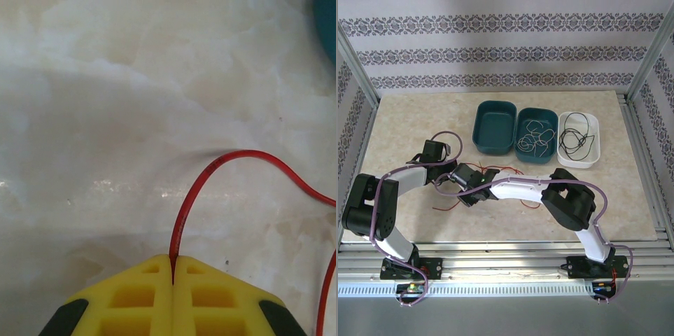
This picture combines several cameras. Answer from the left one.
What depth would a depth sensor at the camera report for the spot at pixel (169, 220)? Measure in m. 0.113
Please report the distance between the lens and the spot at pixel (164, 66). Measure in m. 0.111
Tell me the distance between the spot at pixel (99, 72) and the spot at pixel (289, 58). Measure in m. 0.095
